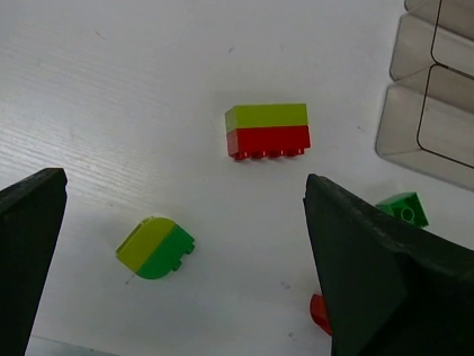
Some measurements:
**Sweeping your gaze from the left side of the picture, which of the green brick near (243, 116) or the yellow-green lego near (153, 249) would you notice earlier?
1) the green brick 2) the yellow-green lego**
2

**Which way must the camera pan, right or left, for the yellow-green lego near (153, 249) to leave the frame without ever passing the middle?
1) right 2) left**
1

